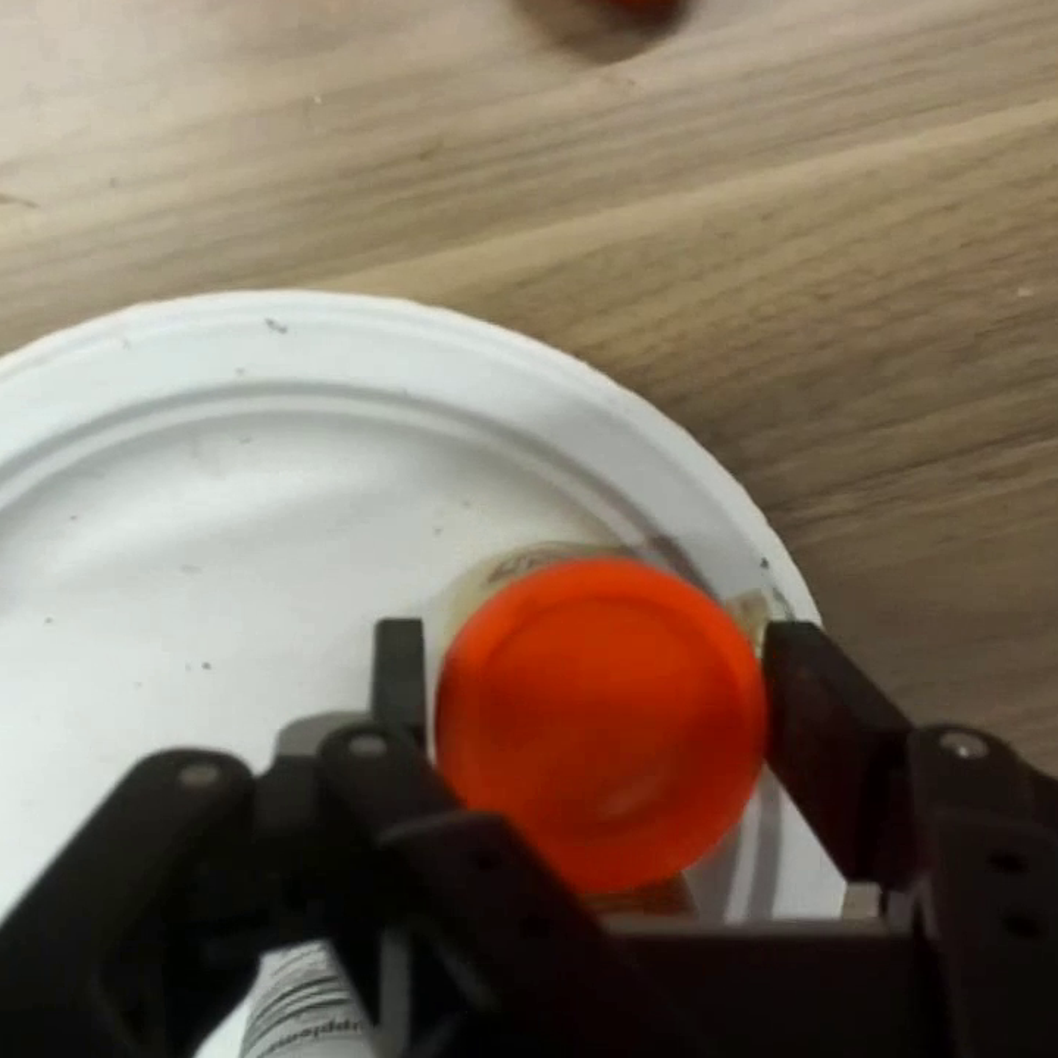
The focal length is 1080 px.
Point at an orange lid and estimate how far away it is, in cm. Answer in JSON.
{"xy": [603, 714], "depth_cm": 16.6}
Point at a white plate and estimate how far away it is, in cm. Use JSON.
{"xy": [99, 570], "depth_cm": 21.3}
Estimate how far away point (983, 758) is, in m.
0.121
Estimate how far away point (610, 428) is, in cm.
18.9
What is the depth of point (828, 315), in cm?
20.5
